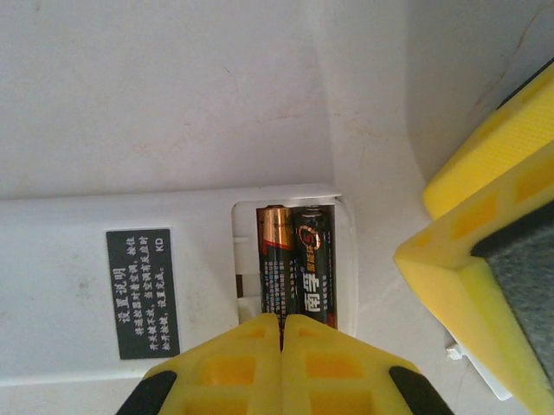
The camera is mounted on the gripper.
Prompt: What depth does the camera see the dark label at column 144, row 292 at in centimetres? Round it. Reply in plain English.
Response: About 9 cm from the camera.

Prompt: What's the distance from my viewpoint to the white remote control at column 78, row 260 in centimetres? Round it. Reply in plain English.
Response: Maybe 9 cm.

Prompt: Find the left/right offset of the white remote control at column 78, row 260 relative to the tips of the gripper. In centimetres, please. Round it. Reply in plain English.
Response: It comes to 6 cm to the left.

